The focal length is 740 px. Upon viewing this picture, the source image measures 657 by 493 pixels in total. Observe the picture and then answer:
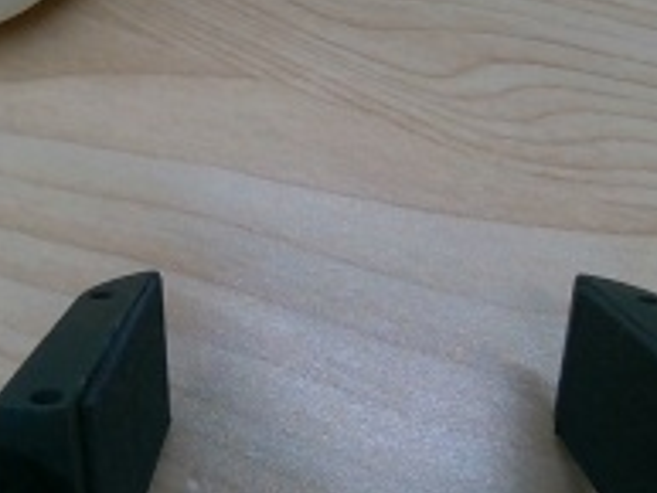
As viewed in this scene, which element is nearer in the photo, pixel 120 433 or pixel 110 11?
pixel 120 433

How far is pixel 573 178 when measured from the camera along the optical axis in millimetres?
133

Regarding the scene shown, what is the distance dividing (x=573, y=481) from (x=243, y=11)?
0.108 meters

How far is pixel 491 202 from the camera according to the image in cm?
12.9

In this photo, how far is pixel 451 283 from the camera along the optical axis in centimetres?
12.0

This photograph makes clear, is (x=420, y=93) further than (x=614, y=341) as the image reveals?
Yes

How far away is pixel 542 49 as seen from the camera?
150mm

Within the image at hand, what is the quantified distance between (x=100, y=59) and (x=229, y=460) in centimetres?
8.4

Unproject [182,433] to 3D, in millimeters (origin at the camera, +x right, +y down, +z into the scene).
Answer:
(-21, 27, 104)

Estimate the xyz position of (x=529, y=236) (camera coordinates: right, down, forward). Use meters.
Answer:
(0.033, -0.001, 0.125)

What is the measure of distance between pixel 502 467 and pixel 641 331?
34 mm

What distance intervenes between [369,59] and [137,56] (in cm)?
4.5

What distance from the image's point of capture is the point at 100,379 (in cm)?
6.9

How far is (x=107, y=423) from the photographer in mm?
69

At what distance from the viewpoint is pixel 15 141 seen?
13.2 cm

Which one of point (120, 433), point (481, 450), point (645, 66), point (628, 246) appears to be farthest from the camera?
point (645, 66)

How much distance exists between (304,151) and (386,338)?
3.9 centimetres

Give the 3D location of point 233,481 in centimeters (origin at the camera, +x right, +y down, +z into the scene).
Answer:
(-1.3, 3.3, 10.0)

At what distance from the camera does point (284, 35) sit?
0.149m

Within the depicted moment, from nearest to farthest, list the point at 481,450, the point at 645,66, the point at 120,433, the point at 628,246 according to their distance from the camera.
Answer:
the point at 120,433 → the point at 481,450 → the point at 628,246 → the point at 645,66

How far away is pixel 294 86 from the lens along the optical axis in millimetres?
142

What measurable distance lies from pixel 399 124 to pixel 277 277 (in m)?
0.039

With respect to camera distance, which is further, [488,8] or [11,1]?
[488,8]
